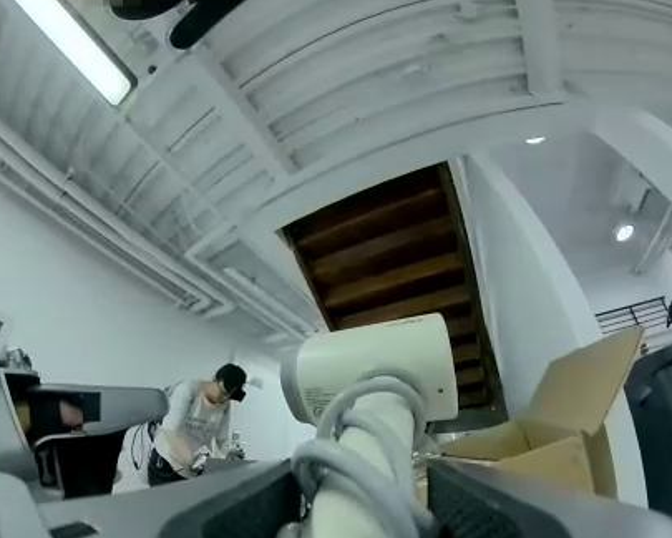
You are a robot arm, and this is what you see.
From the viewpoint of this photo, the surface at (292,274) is 224 centimetres away.
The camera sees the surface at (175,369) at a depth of 202 centimetres.
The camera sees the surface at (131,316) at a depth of 190 centimetres.
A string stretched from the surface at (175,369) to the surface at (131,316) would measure 62 centimetres.
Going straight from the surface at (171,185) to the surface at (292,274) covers 122 centimetres.
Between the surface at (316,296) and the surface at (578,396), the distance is 186 centimetres.
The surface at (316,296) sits 209 centimetres from the camera.
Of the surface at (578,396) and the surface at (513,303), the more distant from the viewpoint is the surface at (513,303).
